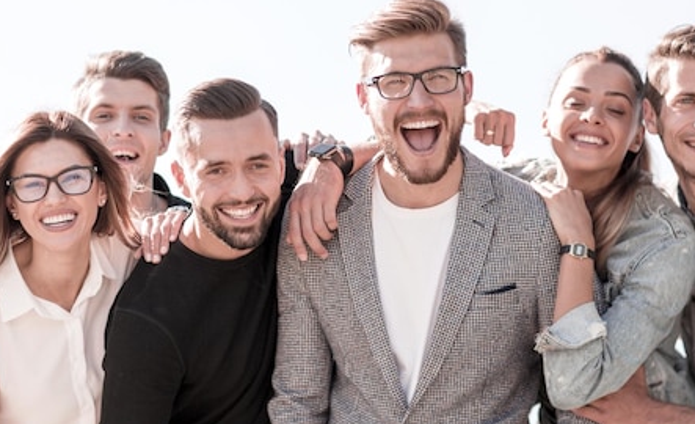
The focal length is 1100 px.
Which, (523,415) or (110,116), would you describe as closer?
(523,415)

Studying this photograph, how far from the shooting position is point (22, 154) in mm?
4336

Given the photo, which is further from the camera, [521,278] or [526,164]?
[526,164]

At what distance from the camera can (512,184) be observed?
4258mm

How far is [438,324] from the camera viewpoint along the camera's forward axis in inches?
160

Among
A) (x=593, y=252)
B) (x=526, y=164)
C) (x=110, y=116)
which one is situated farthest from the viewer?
(x=110, y=116)

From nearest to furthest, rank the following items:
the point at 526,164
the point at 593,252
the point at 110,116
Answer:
the point at 593,252, the point at 526,164, the point at 110,116

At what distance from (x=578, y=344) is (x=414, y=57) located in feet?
4.03

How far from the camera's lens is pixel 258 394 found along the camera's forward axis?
4373mm

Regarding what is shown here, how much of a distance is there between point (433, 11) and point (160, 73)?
7.39 feet

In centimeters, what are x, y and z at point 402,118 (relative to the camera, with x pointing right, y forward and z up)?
(21, 414, 35)

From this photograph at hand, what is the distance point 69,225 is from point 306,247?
0.93m

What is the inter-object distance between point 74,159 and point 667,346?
248cm

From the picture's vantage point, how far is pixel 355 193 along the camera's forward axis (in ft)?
14.2

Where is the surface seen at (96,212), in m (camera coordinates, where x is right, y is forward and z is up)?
(-1.02, 4.46, 0.00)

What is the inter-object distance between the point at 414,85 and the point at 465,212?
20.3 inches

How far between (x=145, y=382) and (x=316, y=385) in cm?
66

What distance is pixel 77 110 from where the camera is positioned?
5.96 metres

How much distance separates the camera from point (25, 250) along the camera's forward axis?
174 inches

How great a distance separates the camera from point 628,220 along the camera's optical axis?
4.25 metres

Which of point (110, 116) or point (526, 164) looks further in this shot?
point (110, 116)

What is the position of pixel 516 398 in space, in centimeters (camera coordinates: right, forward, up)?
(65, 423, -72)

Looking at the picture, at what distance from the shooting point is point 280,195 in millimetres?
4424
